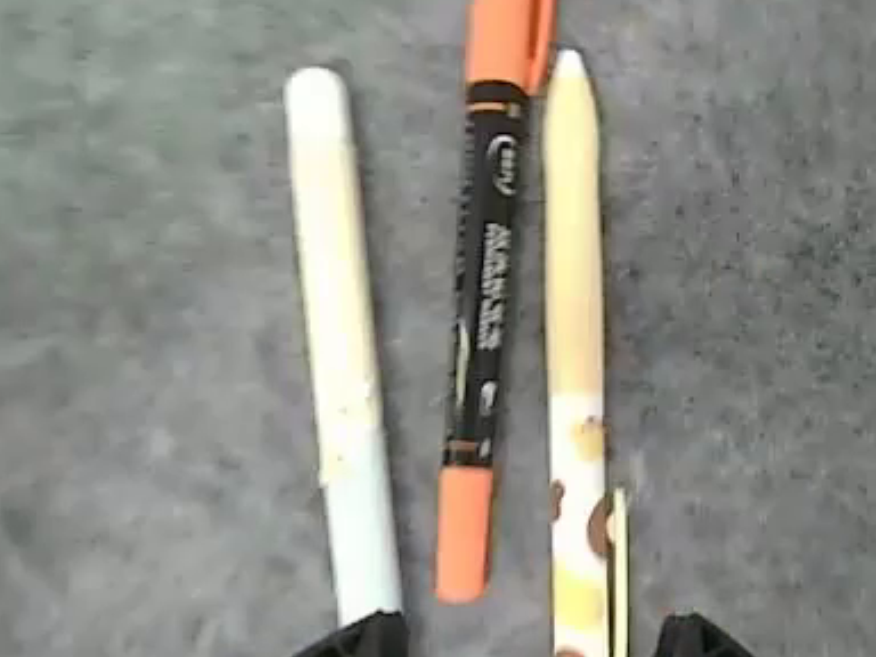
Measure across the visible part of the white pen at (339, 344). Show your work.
Actual span: about 1.4 cm
Endpoints: (308, 347), (374, 341)
Span in pixels = sqrt((374 - 308)^2 + (347 - 341)^2) = 66 px
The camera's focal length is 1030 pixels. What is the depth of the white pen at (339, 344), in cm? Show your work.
Depth = focal length * actual span / span in pixels = 1030 * 1.4 / 66 = 21.8 cm
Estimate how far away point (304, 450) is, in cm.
21.9
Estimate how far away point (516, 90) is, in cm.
21.5
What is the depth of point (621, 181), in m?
0.223
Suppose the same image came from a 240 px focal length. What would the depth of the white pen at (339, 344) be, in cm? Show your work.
Depth = focal length * actual span / span in pixels = 240 * 1.4 / 66 = 5.1 cm
